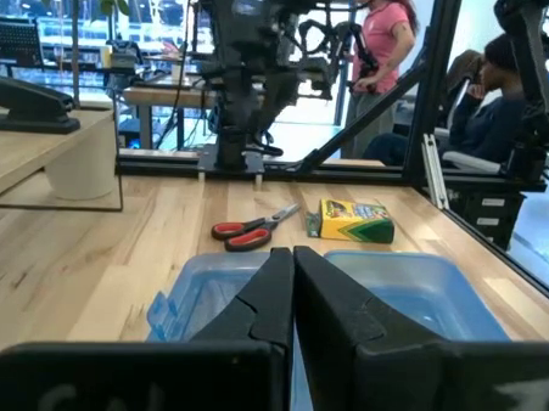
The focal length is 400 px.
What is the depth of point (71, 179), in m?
0.59
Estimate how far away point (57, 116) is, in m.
0.41
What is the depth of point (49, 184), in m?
0.67
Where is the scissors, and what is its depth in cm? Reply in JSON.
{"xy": [244, 236], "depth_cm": 51.9}
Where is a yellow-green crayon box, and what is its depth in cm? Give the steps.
Pixel: (349, 221)
Edge pixels: (307, 217), (393, 224)
Size in pixels = √((393 - 307)² + (224 - 217)²) = 86 px
Physical size ≈ 12.1 cm
Distance = focal length · physical size / size in pixels = 400 · 12.1 / 86 = 56.3 cm
